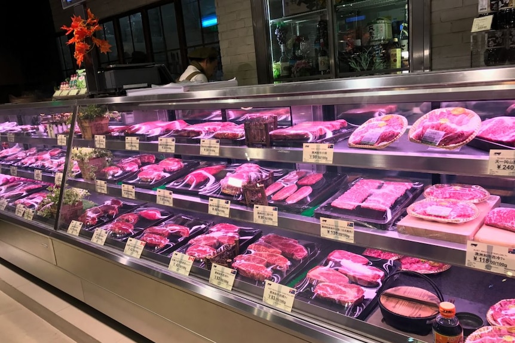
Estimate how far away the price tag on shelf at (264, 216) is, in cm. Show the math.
Edges: (253, 215), (278, 216)
Actual size ≈ 13.5 cm
Size in the image = sqrt((278 - 253)^2 + (216 - 215)^2) = 25 px
Focal length ≈ 400 px
Depth = focal length * actual size / size in the image = 400 * 13.5 / 25 = 216.0 cm
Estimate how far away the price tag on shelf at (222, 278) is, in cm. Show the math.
Edges: (209, 273), (234, 280)
Actual size ≈ 14.5 cm
Size in the image = sqrt((234 - 209)^2 + (280 - 273)^2) = 26 px
Depth = focal length * actual size / size in the image = 400 * 14.5 / 26 = 223.1 cm
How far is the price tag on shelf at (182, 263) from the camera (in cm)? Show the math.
Edges: (170, 259), (191, 267)
Actual size ≈ 13.9 cm
Size in the image = sqrt((191 - 170)^2 + (267 - 259)^2) = 22 px
Depth = focal length * actual size / size in the image = 400 * 13.9 / 22 = 252.7 cm
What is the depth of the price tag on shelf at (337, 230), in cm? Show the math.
Edges: (320, 227), (354, 233)
Actual size ≈ 16.3 cm
Size in the image = sqrt((354 - 320)^2 + (233 - 227)^2) = 35 px
Depth = focal length * actual size / size in the image = 400 * 16.3 / 35 = 186.3 cm
